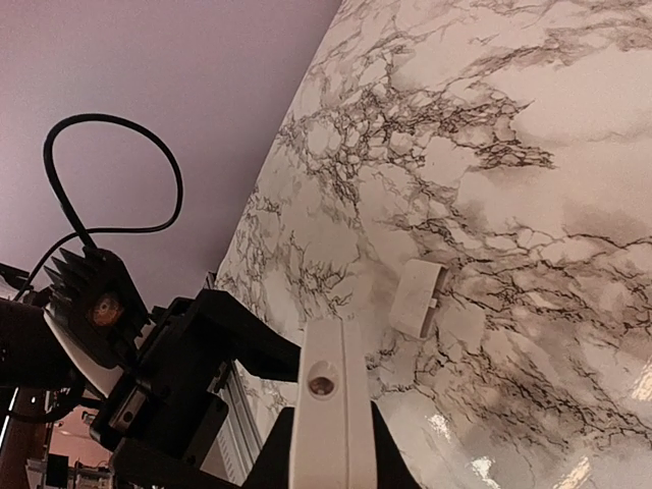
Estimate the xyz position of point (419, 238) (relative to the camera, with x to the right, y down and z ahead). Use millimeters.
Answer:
(80, -3, 271)

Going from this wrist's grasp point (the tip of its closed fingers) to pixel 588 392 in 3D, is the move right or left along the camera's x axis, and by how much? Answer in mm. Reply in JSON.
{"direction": "right", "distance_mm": 135}

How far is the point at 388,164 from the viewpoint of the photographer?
33.2cm

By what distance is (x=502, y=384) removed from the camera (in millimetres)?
175

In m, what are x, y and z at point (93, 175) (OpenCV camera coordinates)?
(-0.448, -0.132, 0.593)

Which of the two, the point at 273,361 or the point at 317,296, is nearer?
the point at 273,361

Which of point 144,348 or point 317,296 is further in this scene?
point 317,296

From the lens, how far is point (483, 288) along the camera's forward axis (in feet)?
0.683

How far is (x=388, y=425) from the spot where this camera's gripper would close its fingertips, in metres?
0.174

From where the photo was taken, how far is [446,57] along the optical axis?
29.7 cm

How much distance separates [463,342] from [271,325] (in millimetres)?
281

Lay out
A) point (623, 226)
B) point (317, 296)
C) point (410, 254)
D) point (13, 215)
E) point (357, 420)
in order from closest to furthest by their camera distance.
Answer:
point (357, 420)
point (623, 226)
point (410, 254)
point (317, 296)
point (13, 215)

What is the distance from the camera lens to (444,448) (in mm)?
190

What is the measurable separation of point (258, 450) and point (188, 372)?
0.903 feet

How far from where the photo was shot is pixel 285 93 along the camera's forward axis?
687mm

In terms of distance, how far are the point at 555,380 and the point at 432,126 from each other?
0.750 ft

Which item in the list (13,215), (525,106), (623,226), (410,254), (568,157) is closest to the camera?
(623,226)

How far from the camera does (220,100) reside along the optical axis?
2.112 feet

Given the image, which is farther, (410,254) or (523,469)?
(410,254)

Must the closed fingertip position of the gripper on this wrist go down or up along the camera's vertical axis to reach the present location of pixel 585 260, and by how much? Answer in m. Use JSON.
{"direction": "up", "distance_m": 0.041}

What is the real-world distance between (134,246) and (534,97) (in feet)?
2.401

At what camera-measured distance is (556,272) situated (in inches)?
6.58

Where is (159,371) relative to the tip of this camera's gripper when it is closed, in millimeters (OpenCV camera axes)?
(-82, 14, 63)

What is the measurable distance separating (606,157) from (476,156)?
10.3 cm

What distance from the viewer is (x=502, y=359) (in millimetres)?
181

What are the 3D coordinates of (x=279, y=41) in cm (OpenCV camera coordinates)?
(-8.0, -41.8, 64.8)
